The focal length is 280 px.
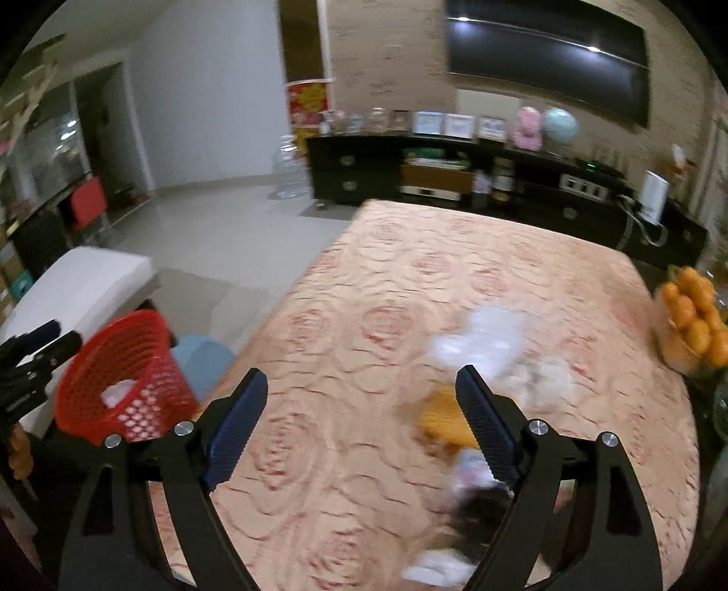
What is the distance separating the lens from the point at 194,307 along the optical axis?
3.319 feet

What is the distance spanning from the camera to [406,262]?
0.433 m

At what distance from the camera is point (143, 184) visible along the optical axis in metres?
2.639

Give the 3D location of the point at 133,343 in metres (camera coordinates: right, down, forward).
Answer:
(-0.336, 0.064, 0.311)

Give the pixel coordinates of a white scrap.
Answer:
(436, 568)

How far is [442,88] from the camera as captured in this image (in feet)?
3.983

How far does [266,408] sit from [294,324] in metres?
0.118

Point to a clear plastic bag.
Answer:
[487, 341]

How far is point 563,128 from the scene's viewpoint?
2.787 feet

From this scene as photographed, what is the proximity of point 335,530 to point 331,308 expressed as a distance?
10.38 inches

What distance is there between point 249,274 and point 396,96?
1319 mm

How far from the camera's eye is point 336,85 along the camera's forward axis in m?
1.402

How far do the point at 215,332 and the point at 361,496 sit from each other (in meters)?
0.874

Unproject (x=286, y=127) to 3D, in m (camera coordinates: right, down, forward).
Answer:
(-0.543, -1.250, 1.720)

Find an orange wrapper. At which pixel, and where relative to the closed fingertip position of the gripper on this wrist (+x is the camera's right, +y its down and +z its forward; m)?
(439, 414), offset (0.068, 0.066, 0.100)

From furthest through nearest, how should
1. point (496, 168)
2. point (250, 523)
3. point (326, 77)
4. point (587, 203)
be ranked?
point (326, 77)
point (496, 168)
point (587, 203)
point (250, 523)

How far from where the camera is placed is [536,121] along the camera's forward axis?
0.852 m

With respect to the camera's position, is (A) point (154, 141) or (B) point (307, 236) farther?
(A) point (154, 141)

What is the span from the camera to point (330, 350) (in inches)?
12.38

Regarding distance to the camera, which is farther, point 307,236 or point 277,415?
point 307,236
